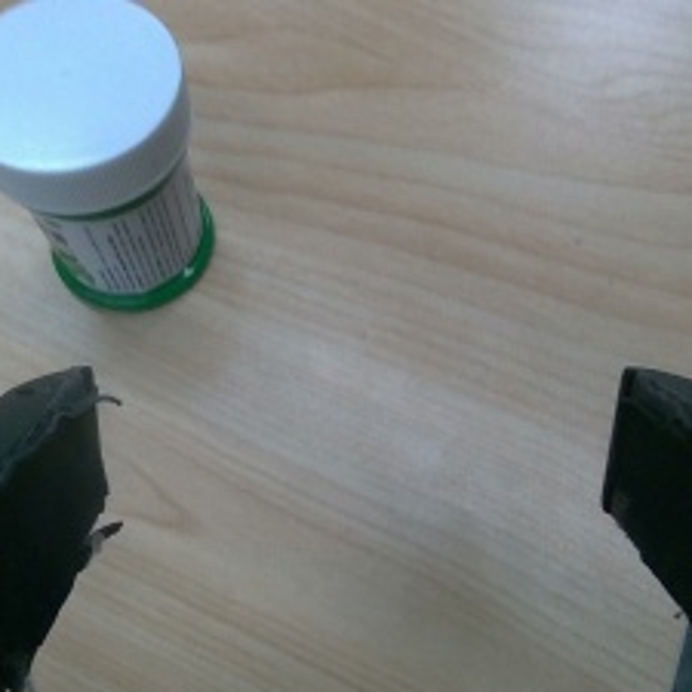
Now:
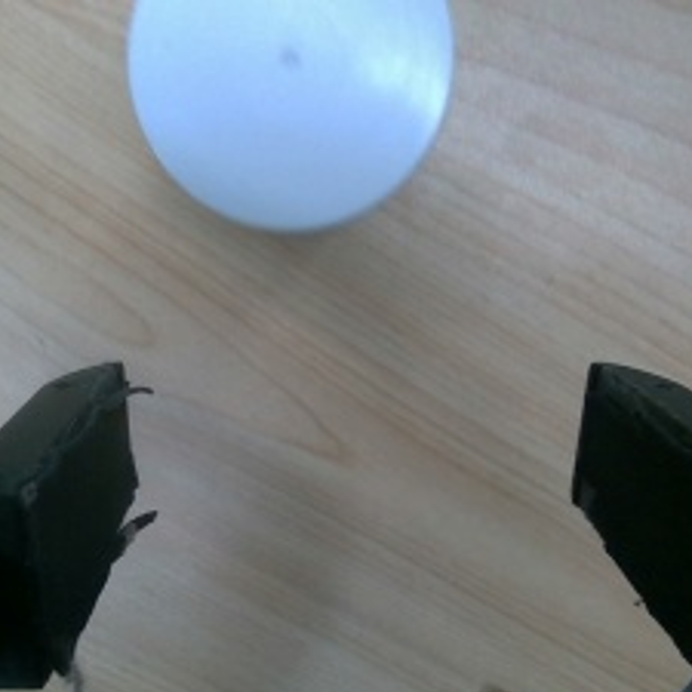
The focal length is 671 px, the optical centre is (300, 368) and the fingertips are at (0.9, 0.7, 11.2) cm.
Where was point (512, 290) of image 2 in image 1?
[330, 348]
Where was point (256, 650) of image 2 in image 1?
out of view
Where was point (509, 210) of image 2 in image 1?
[315, 286]
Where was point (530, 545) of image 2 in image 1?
[407, 611]
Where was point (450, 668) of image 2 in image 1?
out of view
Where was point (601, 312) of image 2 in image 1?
[414, 358]
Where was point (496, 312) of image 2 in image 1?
[319, 367]
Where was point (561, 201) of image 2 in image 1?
[357, 274]
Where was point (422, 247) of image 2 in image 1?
[244, 320]
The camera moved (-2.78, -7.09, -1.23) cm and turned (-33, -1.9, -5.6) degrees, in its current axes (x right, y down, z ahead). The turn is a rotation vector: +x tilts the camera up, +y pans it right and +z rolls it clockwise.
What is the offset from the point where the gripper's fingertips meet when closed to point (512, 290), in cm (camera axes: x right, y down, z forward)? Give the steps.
In image 1: (330, 348)
Lens distortion: small
Corrected for the turn = (330, 348) rotated by (33, 1.9, 5.6) degrees = (386, -91)
Shift in y = -91 - 290 = -381 px
Pixels from centre = -91 - 368 = -459 px
Depth = (focal length × move down - pixels from centre × move ahead) / shift = (671 × (-7.09) - (-459) × (-1.23)) / (-381) = (-4757.39 - 564.57) / (-381) = -5321.96 / (-381) = 14.0 cm
Right of the camera = (x - centre x) × depth / focal length = (512 - 300) × 14.0 / 671 = 4.4 cm
Down from the camera = (y - centre y) × depth / focal length = (290 - 368) × 14.0 / 671 = -1.6 cm
From the fingertips = (right, down, depth) - fingertips = (4.4, -1.6, 14.0) - (0.9, 0.7, 11.2) = (3.5, -2.3, 2.8) cm
Between the fingers? no
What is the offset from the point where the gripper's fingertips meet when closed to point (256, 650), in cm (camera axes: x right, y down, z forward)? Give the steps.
In image 1: out of view, so can't triangulate
Depth by eye ≈ 15.9 cm
Right of the camera = (x - centre x) × depth / focal length = (256 - 300) × 15.9 / 671 = -1.0 cm
Down from the camera = (y - centre y) × depth / focal length = (650 - 368) × 15.9 / 671 = 6.7 cm
From the fingertips = (right, down, depth) - fingertips = (-1.0, 6.7, 15.9) - (0.9, 0.7, 11.2) = (-1.9, 6.0, 4.7) cm
Between the fingers? no
